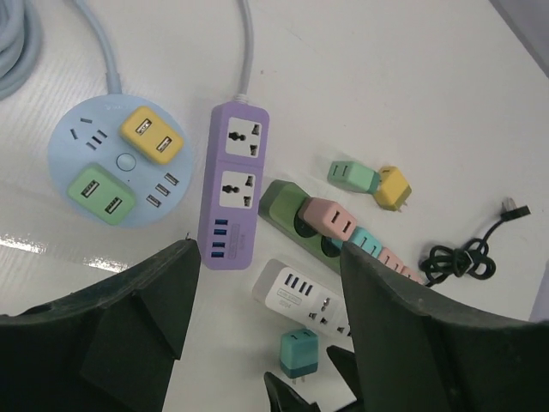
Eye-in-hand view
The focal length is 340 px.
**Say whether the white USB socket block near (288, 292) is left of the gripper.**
no

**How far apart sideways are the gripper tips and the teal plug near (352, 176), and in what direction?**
8.3 cm right

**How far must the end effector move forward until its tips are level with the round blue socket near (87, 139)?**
11.9 cm

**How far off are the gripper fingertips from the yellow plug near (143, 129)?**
14.2 cm

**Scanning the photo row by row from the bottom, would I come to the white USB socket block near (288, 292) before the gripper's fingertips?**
yes

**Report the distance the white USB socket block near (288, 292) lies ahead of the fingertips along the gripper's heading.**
7.7 cm

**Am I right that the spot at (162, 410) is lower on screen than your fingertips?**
yes

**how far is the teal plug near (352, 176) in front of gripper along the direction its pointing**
18.0 cm

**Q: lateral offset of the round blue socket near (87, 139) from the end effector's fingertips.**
14.4 cm left

